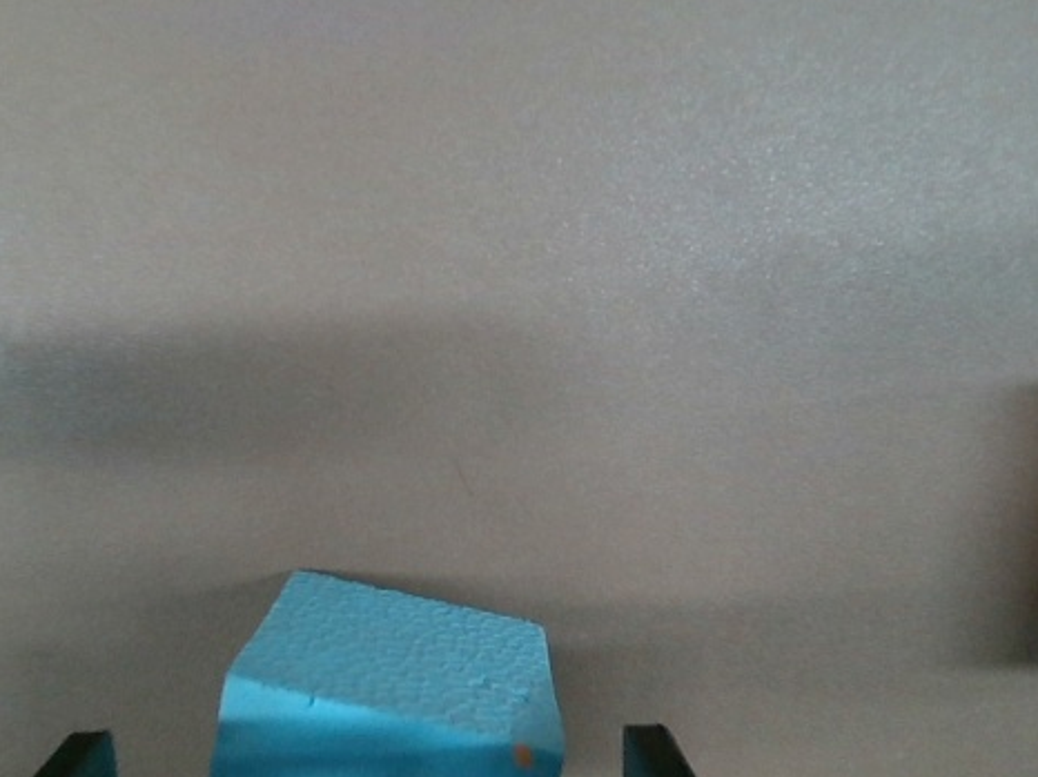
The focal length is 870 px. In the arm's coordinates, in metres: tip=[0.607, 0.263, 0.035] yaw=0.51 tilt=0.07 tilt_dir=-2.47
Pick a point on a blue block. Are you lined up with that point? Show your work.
Blue block: at (386, 766)
Where the gripper would land: (371, 737)
Gap right in the image ≈ 0.005 m
Gap up in the image ≈ 0.005 m (measured in the arm's xy plane; from this camera angle, the point appears below the landing spot)
Image right, in the arm's axes = (cos(yaw), sin(yaw)) = (cos(0.51), sin(0.51)) = (0.873, 0.488)
Image up, in the arm's axes = (-sin(yaw), cos(yaw)) = (-0.488, 0.873)
Move = gap right × image right + gap up × image up = 0.005 × (0.873, 0.488) + 0.005 × (-0.488, 0.873) = (0.002, 0.007) m
Goal = tip + move = (0.607, 0.263) + (0.002, 0.007) = (0.609, 0.270) m
Length of the move = √(0.002² + 0.007²) = 0.007 m
Lined up (within 0.02 m)? 0.007 < 0.02, so yes
